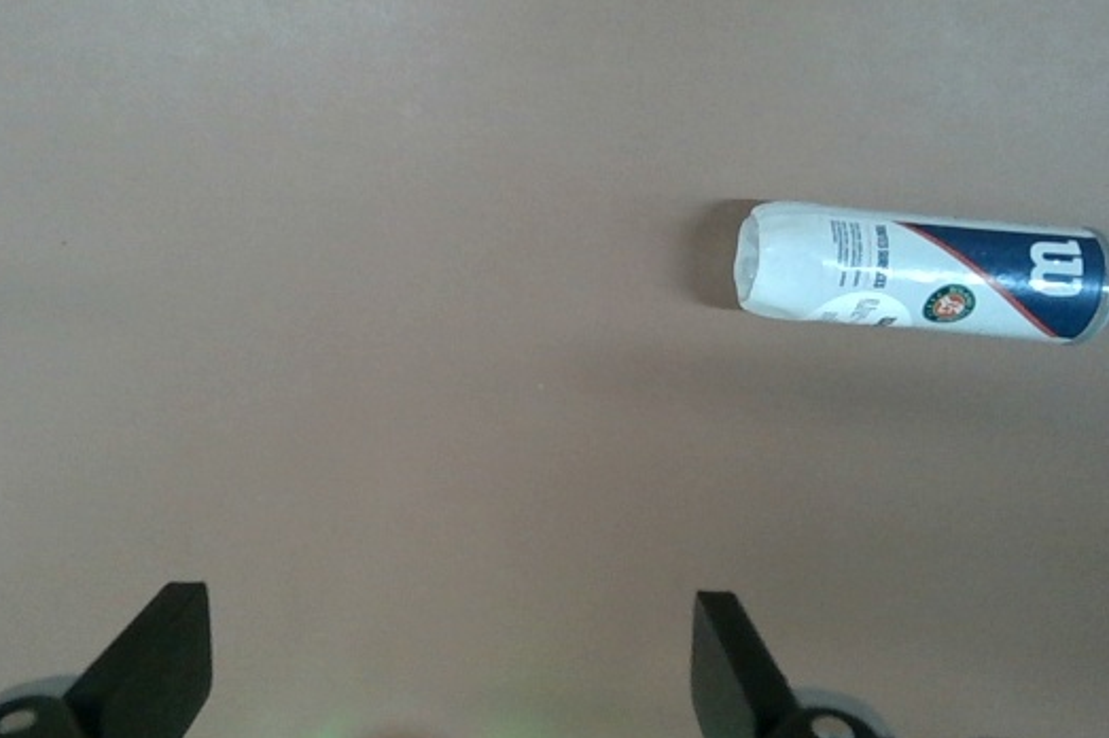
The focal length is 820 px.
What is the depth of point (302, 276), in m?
0.583
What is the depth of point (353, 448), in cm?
61.8
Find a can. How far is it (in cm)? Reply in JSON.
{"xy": [811, 264], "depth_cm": 49.3}
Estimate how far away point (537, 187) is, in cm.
55.9
